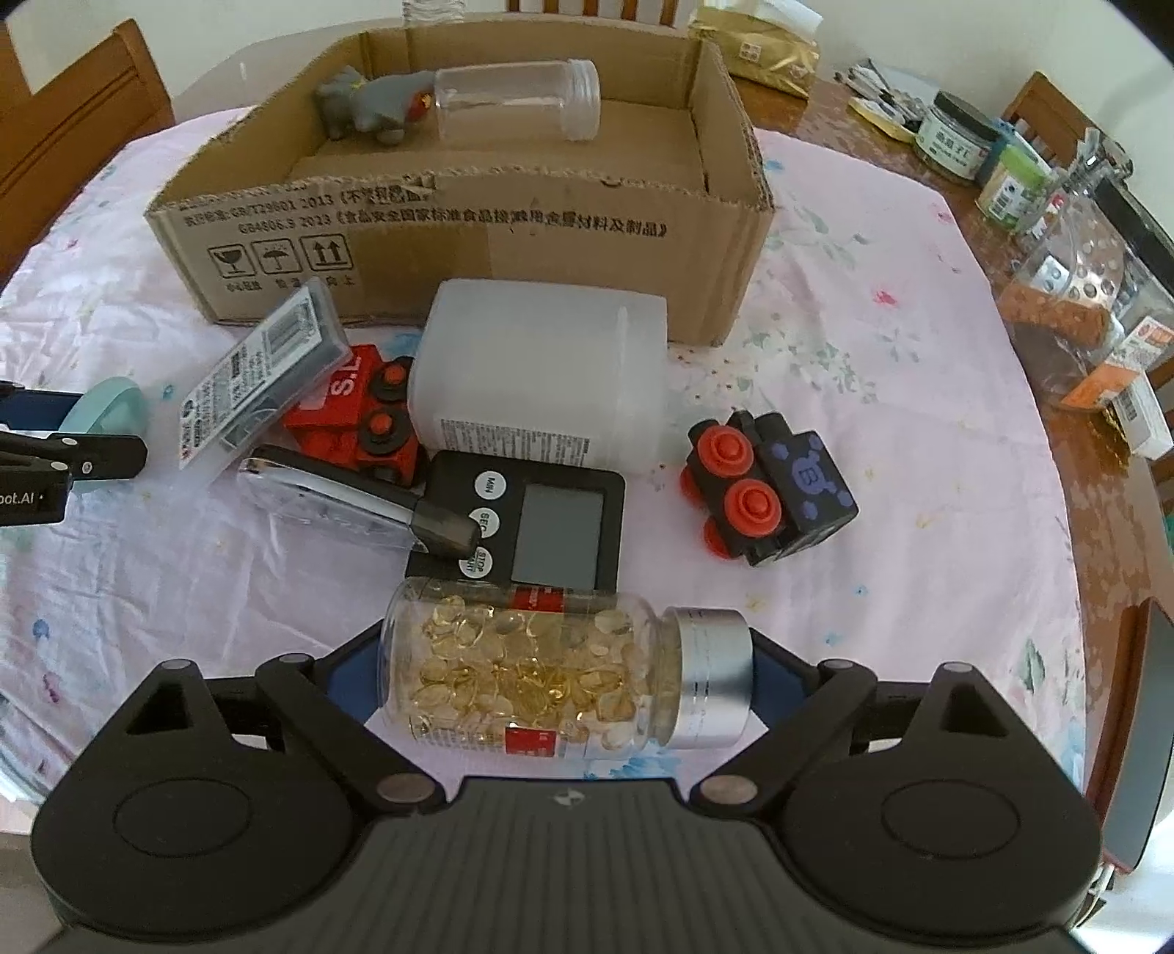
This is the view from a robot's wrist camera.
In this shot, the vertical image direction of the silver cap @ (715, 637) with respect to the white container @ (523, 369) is down.
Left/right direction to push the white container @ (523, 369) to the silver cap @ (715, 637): right.
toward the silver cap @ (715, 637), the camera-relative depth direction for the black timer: closer
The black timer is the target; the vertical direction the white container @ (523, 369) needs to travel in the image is down.
